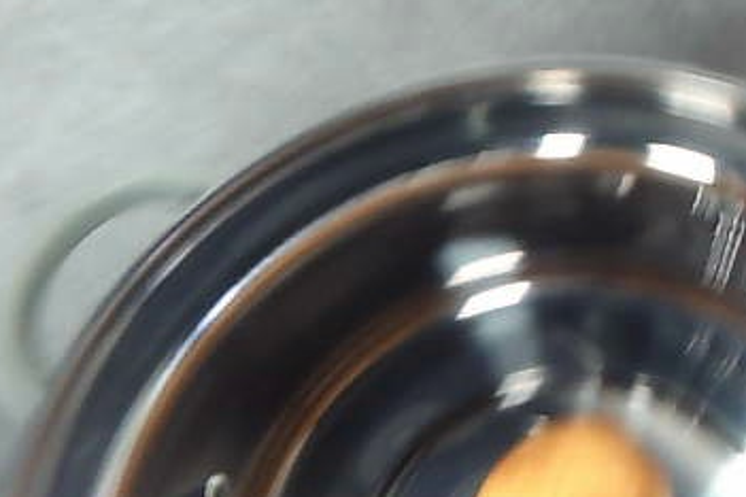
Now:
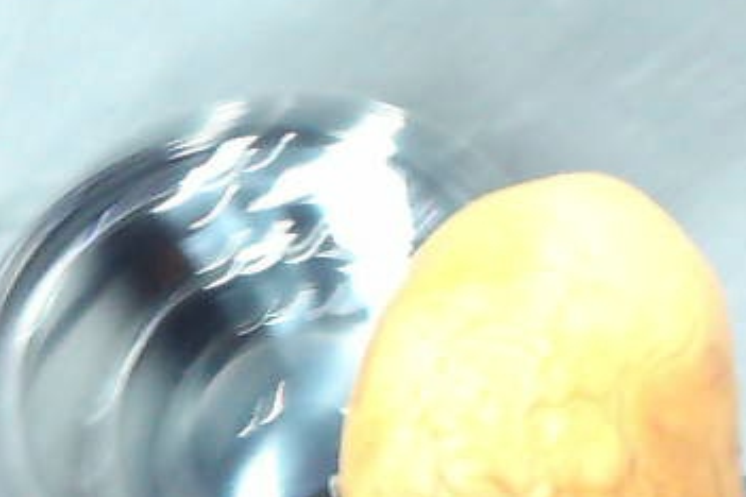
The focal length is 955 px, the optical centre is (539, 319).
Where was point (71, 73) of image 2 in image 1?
out of view
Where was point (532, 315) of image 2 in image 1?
moved
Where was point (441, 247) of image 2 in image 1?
moved
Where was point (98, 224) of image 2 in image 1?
[255, 276]
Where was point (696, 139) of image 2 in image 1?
out of view
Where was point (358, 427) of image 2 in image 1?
moved
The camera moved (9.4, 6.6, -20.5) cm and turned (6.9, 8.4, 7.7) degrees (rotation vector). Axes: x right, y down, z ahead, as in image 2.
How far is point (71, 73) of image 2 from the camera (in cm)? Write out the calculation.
Match in image 1: out of view, so can't triangulate
Depth by eye: about 60.2 cm
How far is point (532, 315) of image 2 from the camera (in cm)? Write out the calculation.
Match in image 1: it moved, so can't triangulate
Depth by eye: about 11.5 cm
